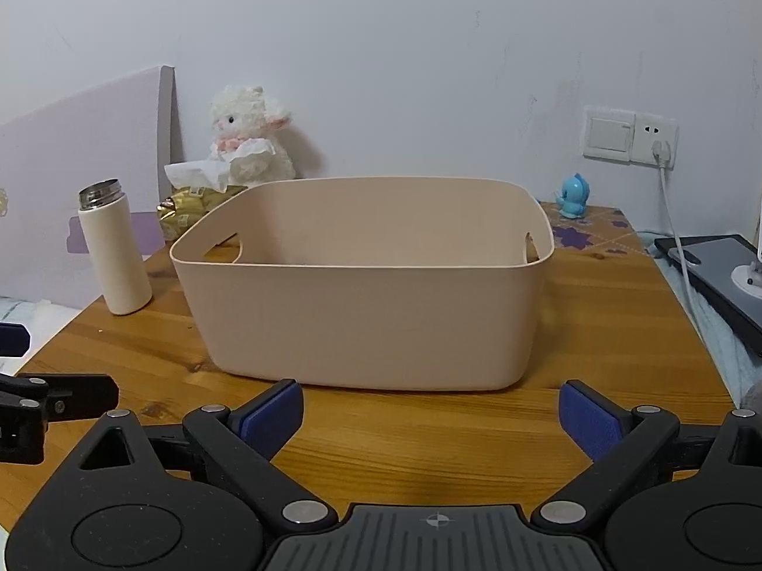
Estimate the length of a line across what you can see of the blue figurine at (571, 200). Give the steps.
True size ≈ 7.4 cm
Edge pixels: (567, 218), (578, 173)
Apparent size = √((578 − 567)² + (218 − 173)²) = 46 px
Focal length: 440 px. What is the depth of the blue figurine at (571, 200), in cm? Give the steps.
Distance = focal length × true size ÷ apparent size = 440 × 7.4 ÷ 46 = 70.8 cm
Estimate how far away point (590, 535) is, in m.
0.055
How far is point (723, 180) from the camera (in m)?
0.677
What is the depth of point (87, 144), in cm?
68.2
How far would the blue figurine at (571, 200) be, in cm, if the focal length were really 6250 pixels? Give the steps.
Distance = focal length × true size ÷ apparent size = 6250 × 7.4 ÷ 46 = 1005.4 cm
